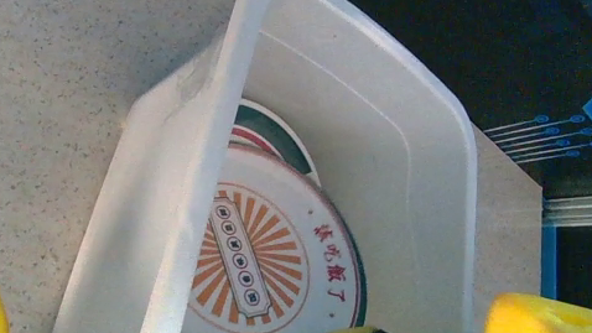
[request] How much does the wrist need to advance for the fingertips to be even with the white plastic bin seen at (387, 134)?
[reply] 28.5 cm in the pointing direction.
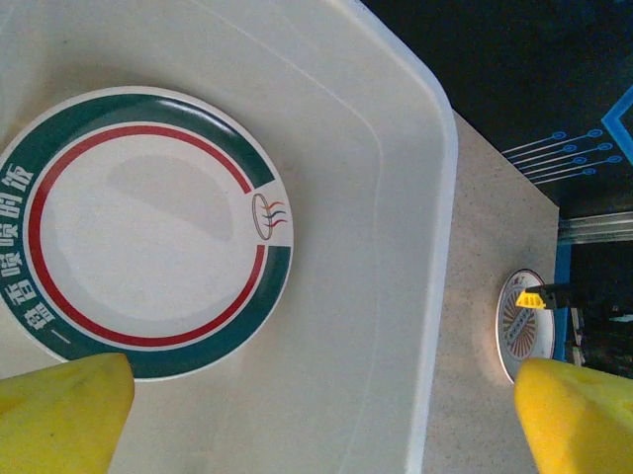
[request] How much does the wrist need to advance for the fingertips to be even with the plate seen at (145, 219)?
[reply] 15.9 cm in the pointing direction.
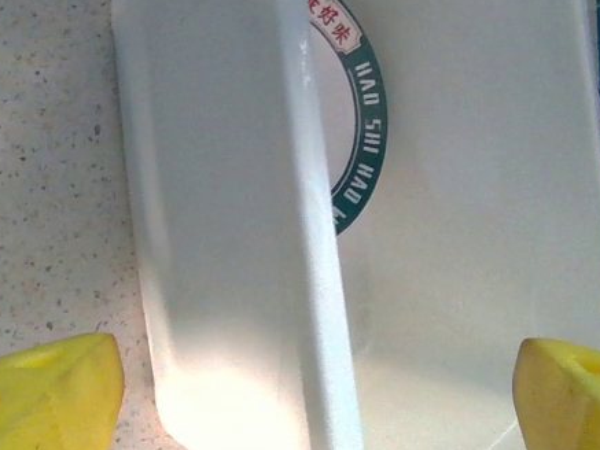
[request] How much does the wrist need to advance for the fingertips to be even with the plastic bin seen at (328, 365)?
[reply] 4.5 cm in the pointing direction.
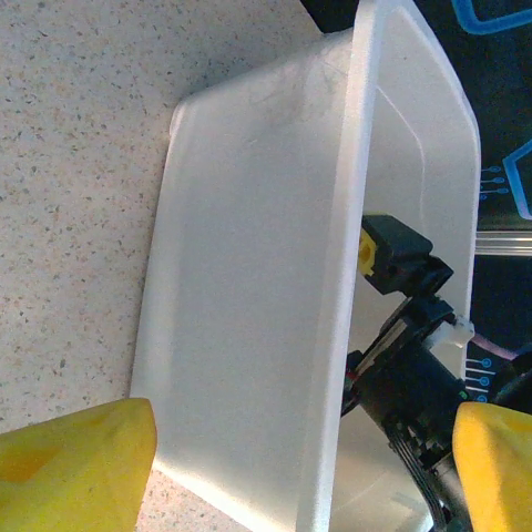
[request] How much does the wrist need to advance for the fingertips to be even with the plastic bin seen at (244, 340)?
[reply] 12.7 cm in the pointing direction.
